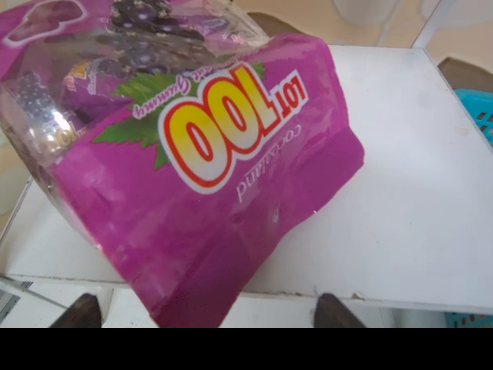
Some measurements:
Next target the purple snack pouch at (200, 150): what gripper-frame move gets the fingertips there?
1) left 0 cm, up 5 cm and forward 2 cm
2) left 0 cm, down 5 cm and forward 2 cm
1
